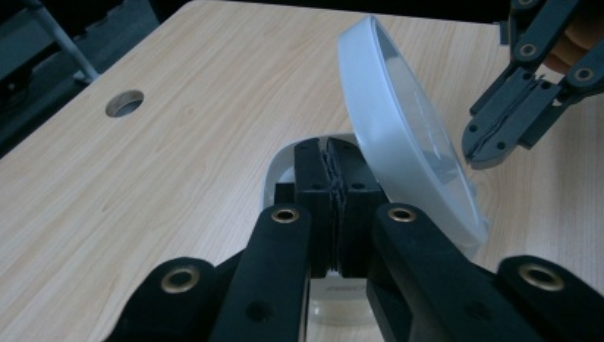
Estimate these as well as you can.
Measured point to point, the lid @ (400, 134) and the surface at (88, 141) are 385 mm apart.
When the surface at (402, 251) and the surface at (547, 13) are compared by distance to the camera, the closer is the surface at (402, 251).
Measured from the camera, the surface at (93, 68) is 1482 mm away.
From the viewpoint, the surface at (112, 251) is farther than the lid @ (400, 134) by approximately 183 mm.
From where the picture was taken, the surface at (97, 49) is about 1742 mm away.
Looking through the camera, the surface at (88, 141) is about 361 mm away.
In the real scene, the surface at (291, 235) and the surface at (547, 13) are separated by 148 mm, point to point.
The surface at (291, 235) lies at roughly 69 mm from the camera.
